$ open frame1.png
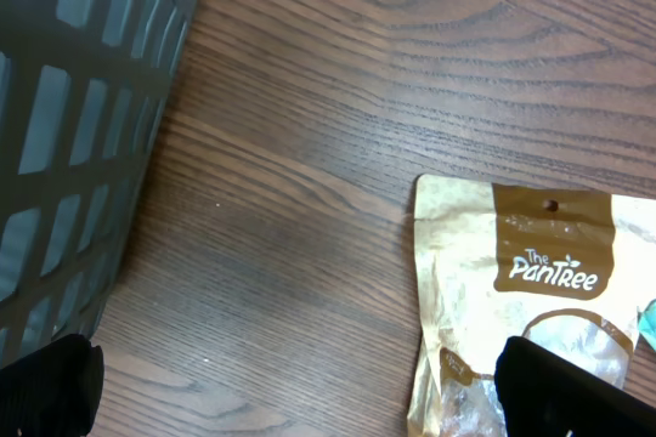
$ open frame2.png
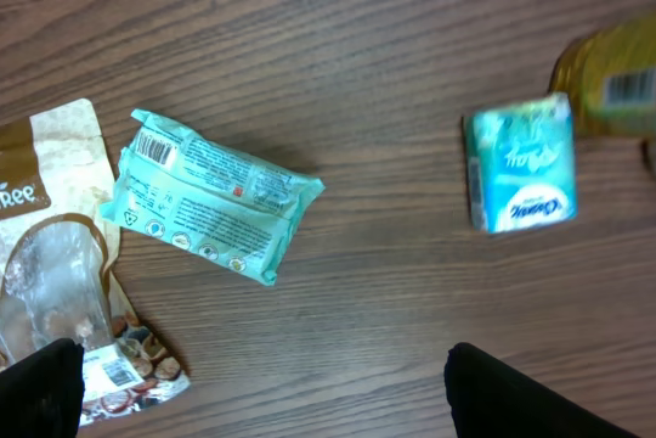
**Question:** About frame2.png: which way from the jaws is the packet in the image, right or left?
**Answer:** Left

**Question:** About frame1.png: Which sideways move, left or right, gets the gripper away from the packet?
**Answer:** Left

